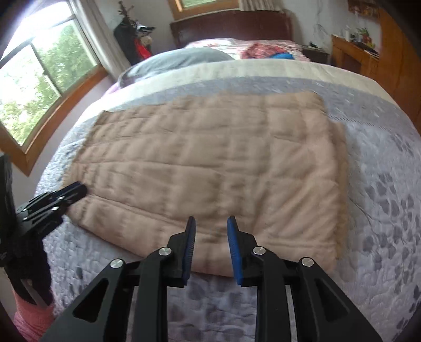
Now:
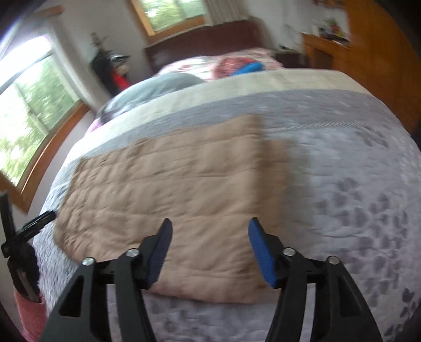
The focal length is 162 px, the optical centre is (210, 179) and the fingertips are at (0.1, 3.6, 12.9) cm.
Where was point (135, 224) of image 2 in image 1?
[185, 177]
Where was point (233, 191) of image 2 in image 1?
[314, 157]
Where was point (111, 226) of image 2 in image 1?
[147, 180]
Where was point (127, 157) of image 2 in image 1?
[170, 110]
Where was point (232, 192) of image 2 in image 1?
[313, 158]
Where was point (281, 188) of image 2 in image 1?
[345, 166]
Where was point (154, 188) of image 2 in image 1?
[216, 141]
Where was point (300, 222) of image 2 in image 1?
[355, 202]
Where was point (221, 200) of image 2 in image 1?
[303, 163]
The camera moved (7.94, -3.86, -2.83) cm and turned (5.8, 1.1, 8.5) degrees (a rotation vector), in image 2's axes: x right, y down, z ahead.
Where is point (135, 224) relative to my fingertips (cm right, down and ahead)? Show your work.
In image 1: (185, 177)
Lens distortion: too large to triangulate
Estimated depth ≈ 22.8 cm
Right of the camera ≈ -11.8 cm
Down from the camera ≈ 7.1 cm
From the fingertips = (right, down, depth) - fingertips = (-11.8, 7.1, 22.8) - (0.1, 3.6, 12.9) = (-11.9, 3.5, 9.9) cm
Would closing now pinch that exact spot? no
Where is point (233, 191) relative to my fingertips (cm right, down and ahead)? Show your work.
In image 1: (314, 157)
Lens distortion: too large to triangulate
Estimated depth ≈ 20.7 cm
Right of the camera = (x - centre x) · depth / focal length = (233 - 210) · 20.7 / 162 = 2.9 cm
Down from the camera = (y - centre y) · depth / focal length = (191 - 179) · 20.7 / 162 = 1.5 cm
From the fingertips = (right, down, depth) - fingertips = (2.9, 1.5, 20.7) - (0.1, 3.6, 12.9) = (2.8, -2.1, 7.8) cm
Would closing now pinch that exact spot? no
